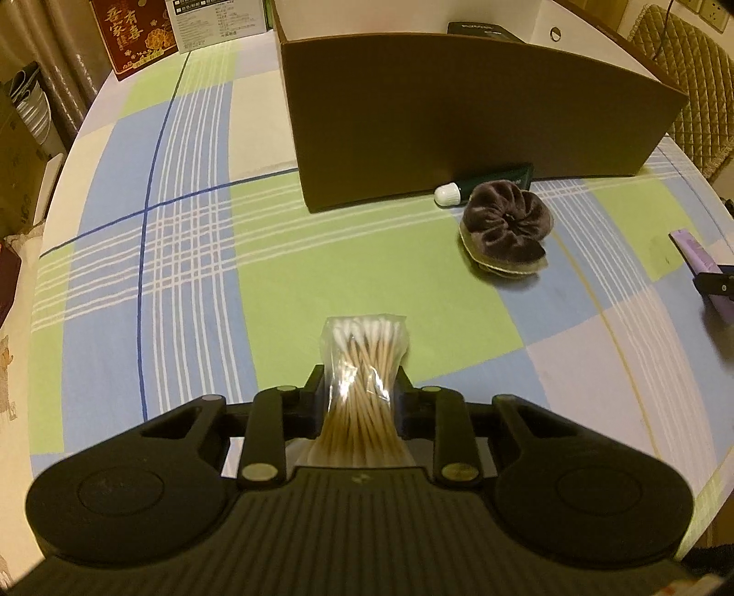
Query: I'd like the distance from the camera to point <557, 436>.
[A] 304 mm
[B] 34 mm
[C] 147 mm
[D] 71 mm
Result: D
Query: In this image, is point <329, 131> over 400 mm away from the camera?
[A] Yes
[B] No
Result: B
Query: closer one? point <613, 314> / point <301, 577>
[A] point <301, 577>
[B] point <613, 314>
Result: A
